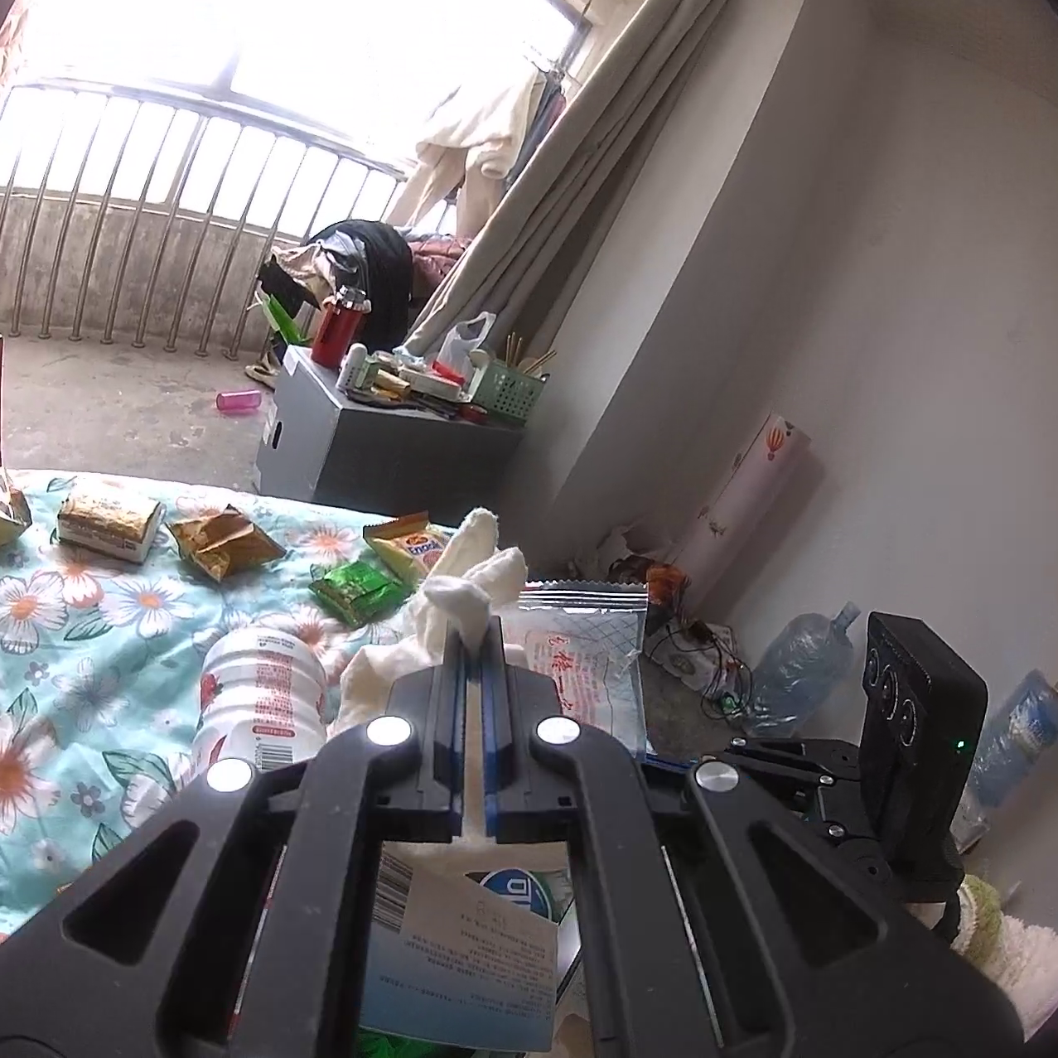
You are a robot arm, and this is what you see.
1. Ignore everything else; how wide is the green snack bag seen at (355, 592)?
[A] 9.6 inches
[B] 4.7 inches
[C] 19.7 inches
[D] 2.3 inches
D
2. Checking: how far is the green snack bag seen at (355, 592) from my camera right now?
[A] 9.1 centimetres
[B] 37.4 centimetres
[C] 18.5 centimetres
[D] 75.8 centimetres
B
